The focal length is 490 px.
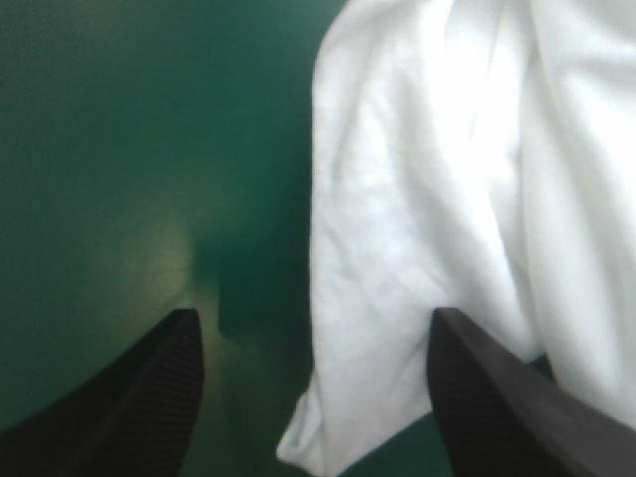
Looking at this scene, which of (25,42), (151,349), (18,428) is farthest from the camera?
(25,42)

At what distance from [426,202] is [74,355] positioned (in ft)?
0.36

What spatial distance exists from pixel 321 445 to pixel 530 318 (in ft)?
0.20

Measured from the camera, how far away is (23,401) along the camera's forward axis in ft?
0.48

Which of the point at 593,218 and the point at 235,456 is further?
the point at 235,456

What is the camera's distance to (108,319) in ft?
0.46

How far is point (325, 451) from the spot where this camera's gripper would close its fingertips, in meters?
0.03

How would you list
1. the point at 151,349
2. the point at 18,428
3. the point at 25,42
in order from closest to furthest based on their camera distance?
the point at 18,428 → the point at 151,349 → the point at 25,42

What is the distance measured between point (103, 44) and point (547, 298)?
12.5cm

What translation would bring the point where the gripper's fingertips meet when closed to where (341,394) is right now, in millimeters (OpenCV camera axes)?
(5, 12, 0)

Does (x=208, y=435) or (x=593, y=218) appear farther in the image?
(x=208, y=435)

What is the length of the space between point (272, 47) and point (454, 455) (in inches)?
4.01

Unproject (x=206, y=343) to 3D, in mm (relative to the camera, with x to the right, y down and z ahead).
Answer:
(-30, 36, 138)

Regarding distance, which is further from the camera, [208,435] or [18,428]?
[208,435]

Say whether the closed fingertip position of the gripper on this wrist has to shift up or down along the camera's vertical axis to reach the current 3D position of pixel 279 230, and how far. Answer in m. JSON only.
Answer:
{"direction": "up", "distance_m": 0.027}

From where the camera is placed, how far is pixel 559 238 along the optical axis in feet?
0.35

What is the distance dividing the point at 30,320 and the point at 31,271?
0.01 meters

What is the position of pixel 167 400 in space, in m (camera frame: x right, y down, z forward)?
(-0.028, 0.036, 0.095)

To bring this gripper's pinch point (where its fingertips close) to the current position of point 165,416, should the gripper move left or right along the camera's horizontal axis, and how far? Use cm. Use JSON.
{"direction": "left", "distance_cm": 3.0}

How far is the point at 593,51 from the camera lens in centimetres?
10.3

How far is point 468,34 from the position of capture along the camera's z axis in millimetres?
111

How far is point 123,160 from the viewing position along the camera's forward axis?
13.2cm

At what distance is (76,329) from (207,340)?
3.8cm

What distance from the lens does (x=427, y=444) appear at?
13.5cm

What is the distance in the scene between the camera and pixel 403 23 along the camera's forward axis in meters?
0.10

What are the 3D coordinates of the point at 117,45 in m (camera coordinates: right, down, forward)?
(-0.051, -0.044, 0.128)

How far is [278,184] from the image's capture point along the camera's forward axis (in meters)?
0.13
